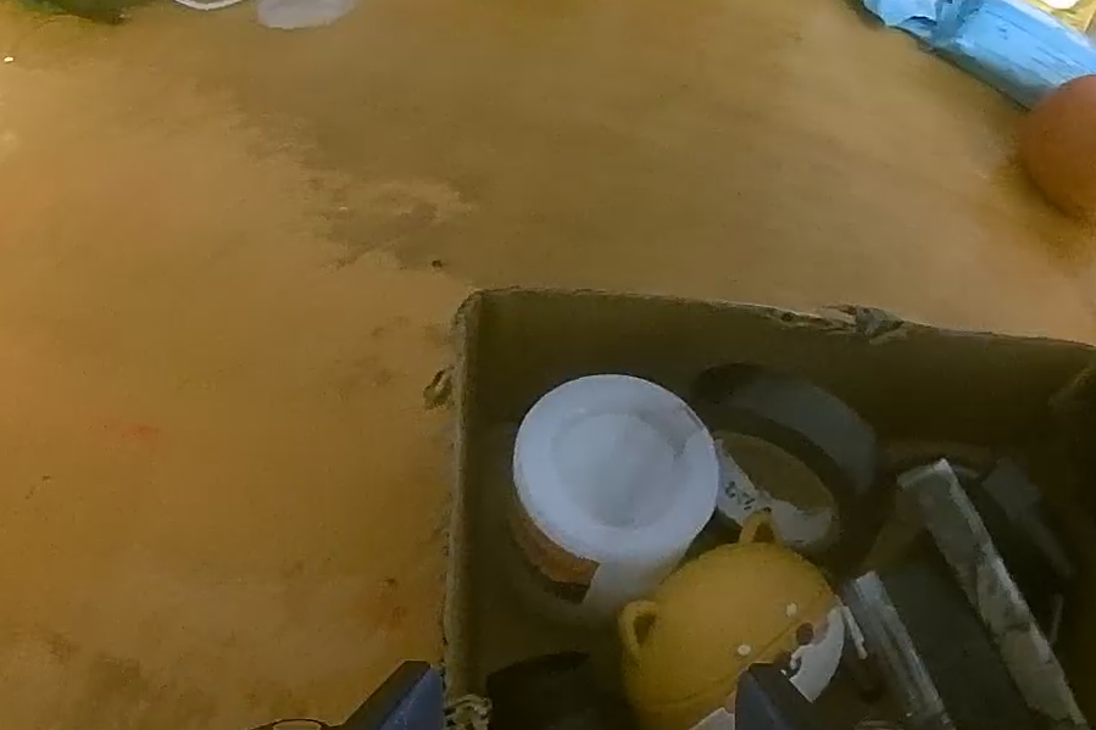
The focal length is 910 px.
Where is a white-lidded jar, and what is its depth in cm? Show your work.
Pixel: (612, 477)
Edges: (549, 391), (680, 559)
Size in the image = √((680 - 549)² + (559 - 391)²) = 213 px
Physical size ≈ 5.5 cm
Distance = focal length × physical size / size in the image = 910 × 5.5 / 213 = 23.5 cm
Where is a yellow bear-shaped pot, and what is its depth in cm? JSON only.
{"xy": [722, 641], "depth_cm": 23.1}
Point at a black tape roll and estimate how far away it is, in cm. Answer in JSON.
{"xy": [795, 434], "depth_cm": 23.4}
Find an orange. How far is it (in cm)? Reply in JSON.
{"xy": [1088, 141], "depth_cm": 37.0}
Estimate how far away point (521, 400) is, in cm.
27.2
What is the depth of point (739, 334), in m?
0.256
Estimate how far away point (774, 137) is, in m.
0.393
